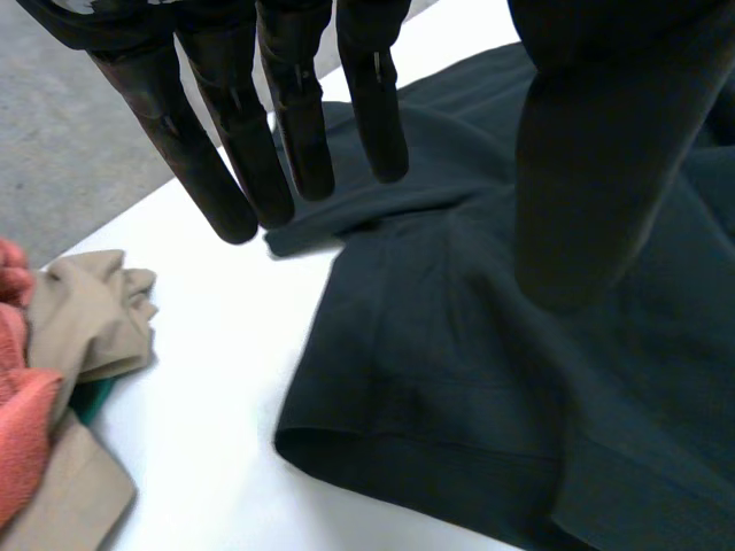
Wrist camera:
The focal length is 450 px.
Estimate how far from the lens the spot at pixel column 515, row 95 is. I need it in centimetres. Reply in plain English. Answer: It's about 39.0cm away.
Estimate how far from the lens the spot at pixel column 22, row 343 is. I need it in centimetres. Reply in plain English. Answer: It's about 30.9cm away.
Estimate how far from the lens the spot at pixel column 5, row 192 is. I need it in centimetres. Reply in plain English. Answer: It's about 54.4cm away.
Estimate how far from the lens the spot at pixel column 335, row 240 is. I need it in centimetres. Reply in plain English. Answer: It's about 37.0cm away.
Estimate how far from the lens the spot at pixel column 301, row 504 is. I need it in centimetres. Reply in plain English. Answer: It's about 23.2cm away.
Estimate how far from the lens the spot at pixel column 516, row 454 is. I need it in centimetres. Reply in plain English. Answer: It's about 20.4cm away.
